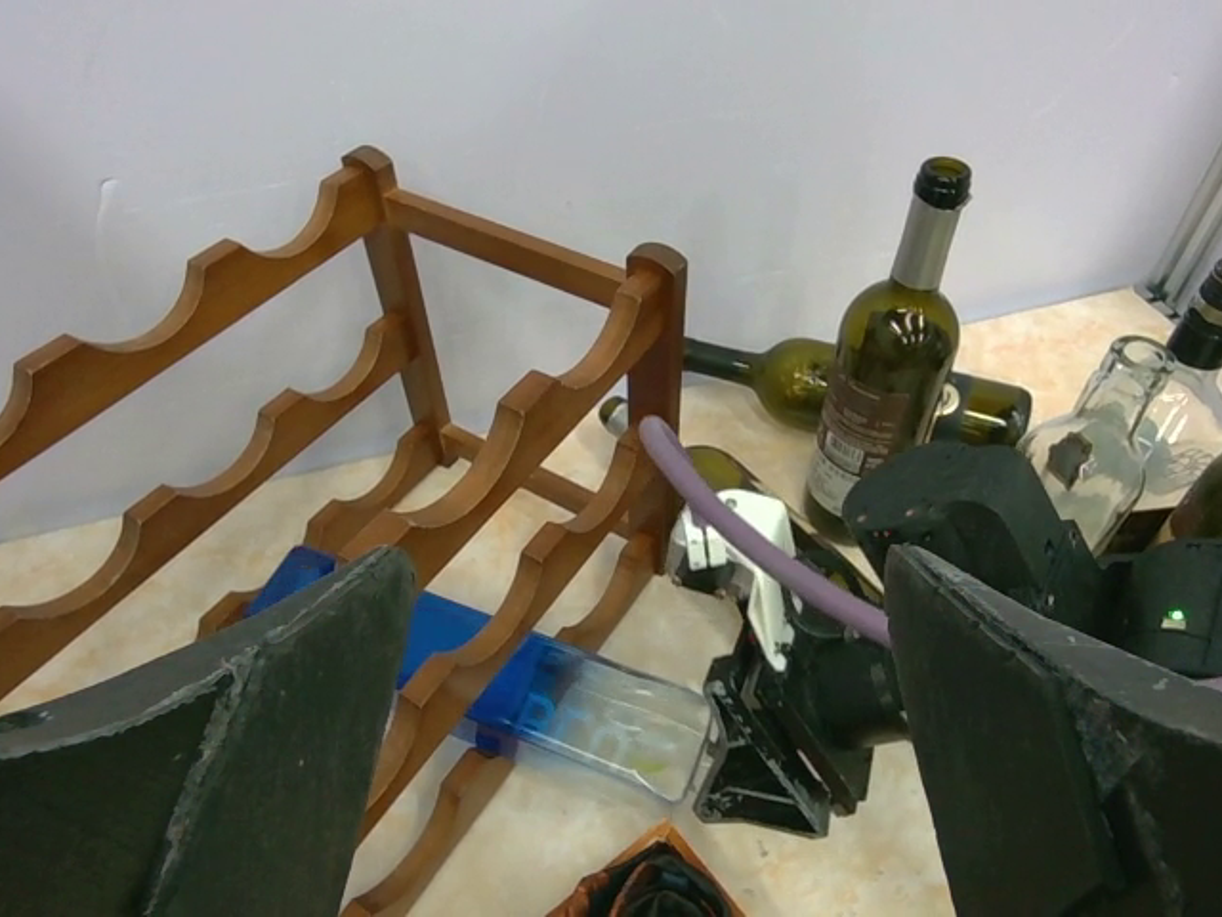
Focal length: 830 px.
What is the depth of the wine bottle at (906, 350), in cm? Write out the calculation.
Physical size ≈ 7.0 cm
Edge pixels: (838, 333), (949, 362)
Apparent size = √((949 - 838)² + (362 - 333)²) = 115 px
Distance = focal length · physical size / apparent size = 830 · 7.0 / 115 = 50.5 cm
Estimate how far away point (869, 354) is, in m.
0.51
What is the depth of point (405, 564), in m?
0.15
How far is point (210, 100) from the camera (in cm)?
49.3
